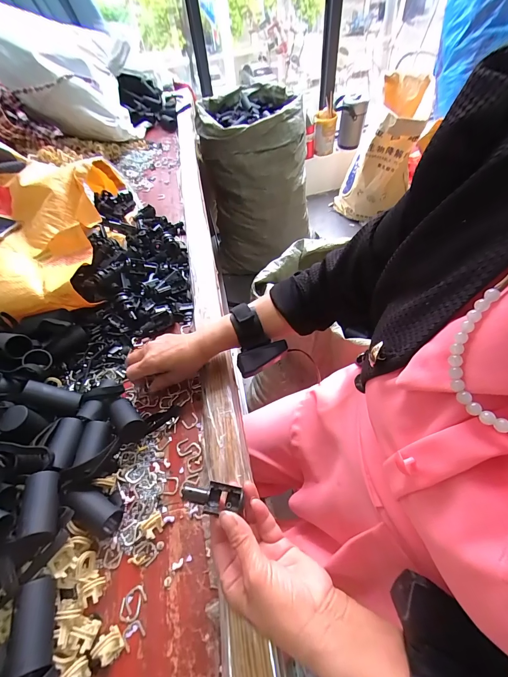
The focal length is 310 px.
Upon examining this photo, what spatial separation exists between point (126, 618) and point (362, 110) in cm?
204.6

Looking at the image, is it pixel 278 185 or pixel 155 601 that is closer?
pixel 155 601

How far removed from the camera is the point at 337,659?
198 mm

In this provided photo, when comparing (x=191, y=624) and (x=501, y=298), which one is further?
(x=191, y=624)

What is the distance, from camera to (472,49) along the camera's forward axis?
4.286 ft

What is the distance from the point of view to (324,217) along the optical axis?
1.67 meters

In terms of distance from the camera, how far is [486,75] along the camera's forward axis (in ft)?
0.57

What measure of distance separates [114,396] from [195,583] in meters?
0.23

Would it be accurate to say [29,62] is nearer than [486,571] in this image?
No

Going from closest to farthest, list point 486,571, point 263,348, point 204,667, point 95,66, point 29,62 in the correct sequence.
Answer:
point 486,571 → point 204,667 → point 263,348 → point 29,62 → point 95,66

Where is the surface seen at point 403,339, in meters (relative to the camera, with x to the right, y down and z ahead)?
(0.105, 0.000, 0.216)

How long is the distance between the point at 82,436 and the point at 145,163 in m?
0.80

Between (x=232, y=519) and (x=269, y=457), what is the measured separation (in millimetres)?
235

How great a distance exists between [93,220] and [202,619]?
0.65m

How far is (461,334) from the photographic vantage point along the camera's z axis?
0.17 meters

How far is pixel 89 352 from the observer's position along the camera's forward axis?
1.538ft

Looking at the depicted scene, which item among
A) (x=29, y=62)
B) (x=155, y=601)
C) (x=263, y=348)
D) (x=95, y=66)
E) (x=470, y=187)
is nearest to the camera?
(x=470, y=187)

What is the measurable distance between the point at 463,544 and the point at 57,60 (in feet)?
4.18

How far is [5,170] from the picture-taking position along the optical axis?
64.6cm

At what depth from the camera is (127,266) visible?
538 mm

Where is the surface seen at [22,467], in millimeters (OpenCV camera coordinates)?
(-239, 133, 317)

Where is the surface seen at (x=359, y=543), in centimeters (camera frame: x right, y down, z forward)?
(10.9, 21.1, 31.5)

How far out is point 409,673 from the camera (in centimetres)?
19.6
